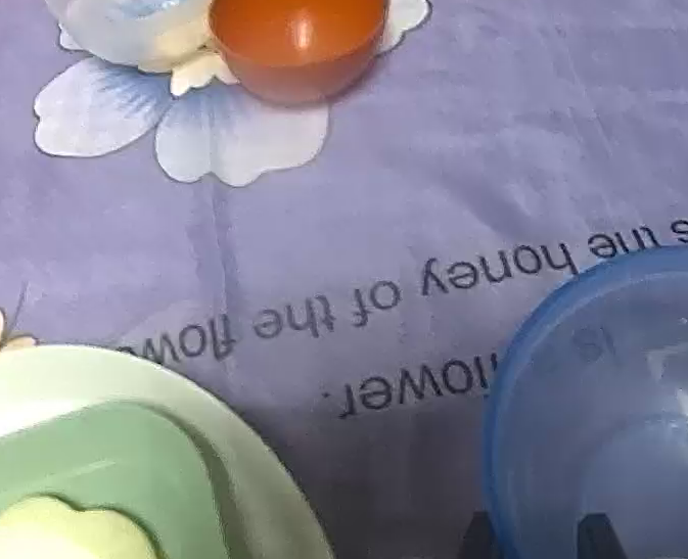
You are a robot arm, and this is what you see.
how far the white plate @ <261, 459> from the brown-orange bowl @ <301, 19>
They're about 17.2 centimetres apart.
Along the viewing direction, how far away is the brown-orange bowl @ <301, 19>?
The camera is 28.1 centimetres from the brown-orange bowl @ <301, 19>.
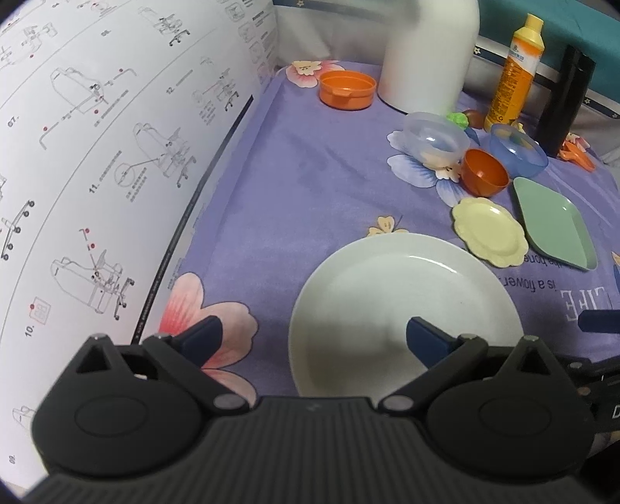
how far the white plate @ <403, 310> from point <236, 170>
They're about 23.2 centimetres apart.
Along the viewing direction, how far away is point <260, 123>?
The camera is 36.1 centimetres from point <260, 123>.
